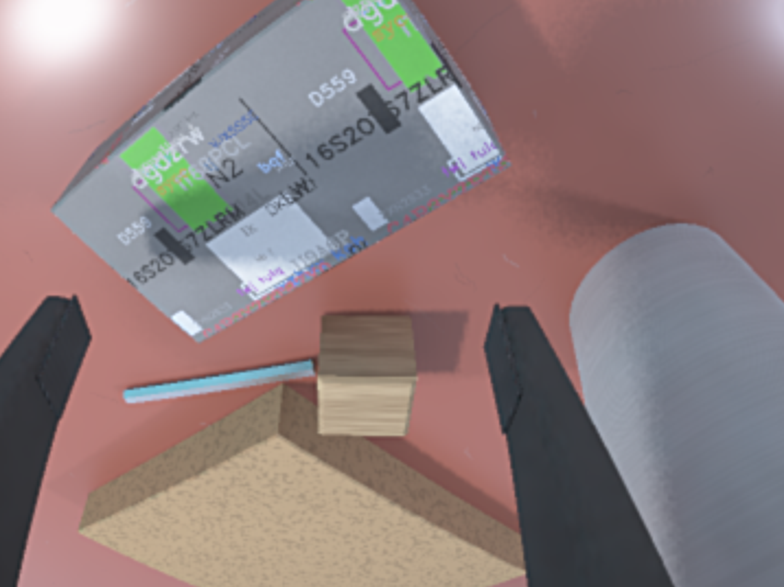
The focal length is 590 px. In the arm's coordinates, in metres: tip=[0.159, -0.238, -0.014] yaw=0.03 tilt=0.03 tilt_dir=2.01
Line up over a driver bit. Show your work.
Driver bit: pixel (222, 382)
Where the gripper would land: (290, 250)
Error right in the picture ≈ -0.027 m
Error up in the picture ≈ -0.075 m
Picture right, in the arm's axes = (cos(yaw), sin(yaw)) = (cos(0.03), sin(0.03)) = (1.000, 0.030)
Picture up, in the arm's axes = (-sin(yaw), cos(yaw)) = (-0.030, 1.000)
Move = error right × picture right + error up × picture up = -0.027 × (1.000, 0.030) + (-0.075) × (-0.030, 1.000) = (-0.025, -0.076) m
New position = tip + move = (0.159, -0.238) + (-0.025, -0.076) = (0.134, -0.314) m
Distance to move = √((-0.025)² + (-0.076)²) = 0.080 m
Lined up already (within 0.02 m)? 0.080 ≥ 0.02, so no
